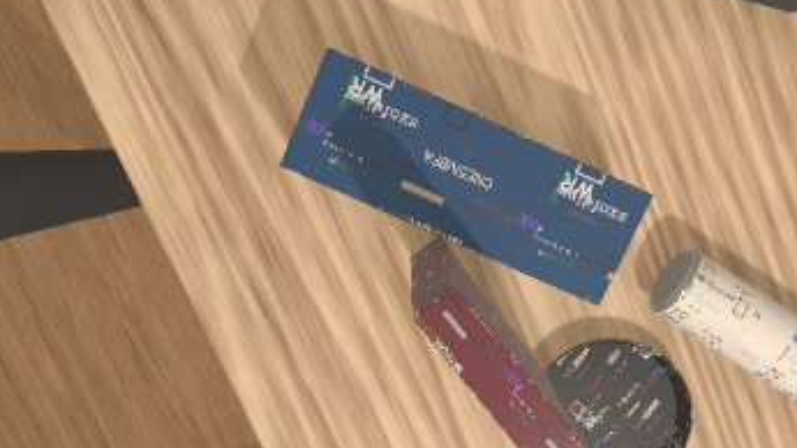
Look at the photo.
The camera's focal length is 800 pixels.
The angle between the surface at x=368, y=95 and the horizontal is 0 deg.
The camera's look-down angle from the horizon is 84 deg.
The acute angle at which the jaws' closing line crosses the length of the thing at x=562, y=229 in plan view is 25 deg.
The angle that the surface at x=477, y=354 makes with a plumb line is 90 deg.
